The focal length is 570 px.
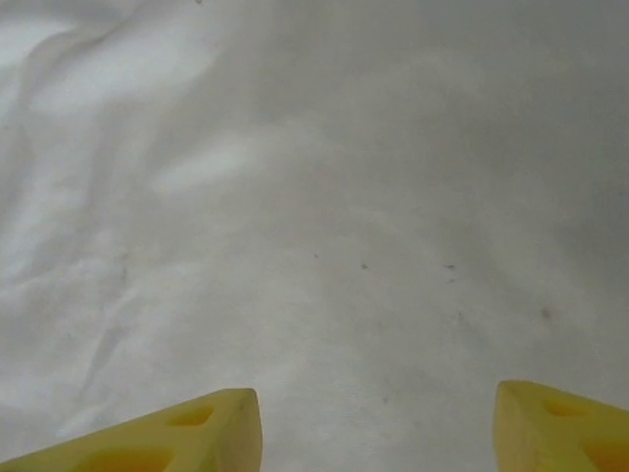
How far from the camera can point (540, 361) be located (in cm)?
12.8

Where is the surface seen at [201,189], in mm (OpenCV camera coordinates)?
(-33, -14, 173)

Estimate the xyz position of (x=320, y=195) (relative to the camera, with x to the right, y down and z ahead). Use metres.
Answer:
(0.002, -0.011, 0.151)

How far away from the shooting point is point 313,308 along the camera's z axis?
0.160 meters

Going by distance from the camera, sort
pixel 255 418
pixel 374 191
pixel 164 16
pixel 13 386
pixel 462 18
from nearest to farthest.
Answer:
1. pixel 255 418
2. pixel 462 18
3. pixel 374 191
4. pixel 164 16
5. pixel 13 386

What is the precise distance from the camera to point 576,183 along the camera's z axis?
0.115 metres

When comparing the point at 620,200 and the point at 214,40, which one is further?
the point at 214,40

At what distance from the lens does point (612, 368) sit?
0.119 meters

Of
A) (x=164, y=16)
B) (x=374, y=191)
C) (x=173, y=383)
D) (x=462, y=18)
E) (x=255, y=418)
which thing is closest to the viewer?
(x=255, y=418)

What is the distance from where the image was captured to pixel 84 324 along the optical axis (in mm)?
218

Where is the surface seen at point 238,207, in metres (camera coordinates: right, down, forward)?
(-0.021, -0.008, 0.167)

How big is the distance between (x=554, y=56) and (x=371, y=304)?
75 mm

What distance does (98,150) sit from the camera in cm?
19.4

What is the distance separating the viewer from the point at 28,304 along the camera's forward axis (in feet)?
0.771

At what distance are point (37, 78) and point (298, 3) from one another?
111 millimetres

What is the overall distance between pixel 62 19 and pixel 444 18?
0.435 feet

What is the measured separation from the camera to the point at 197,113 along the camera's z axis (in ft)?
0.549

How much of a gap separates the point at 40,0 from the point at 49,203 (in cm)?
7.0

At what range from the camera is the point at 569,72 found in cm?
11.1

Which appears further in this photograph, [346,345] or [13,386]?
[13,386]

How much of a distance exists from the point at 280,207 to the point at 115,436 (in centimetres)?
8.8

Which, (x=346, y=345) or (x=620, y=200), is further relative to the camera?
(x=346, y=345)

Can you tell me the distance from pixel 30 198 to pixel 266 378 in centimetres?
11.5
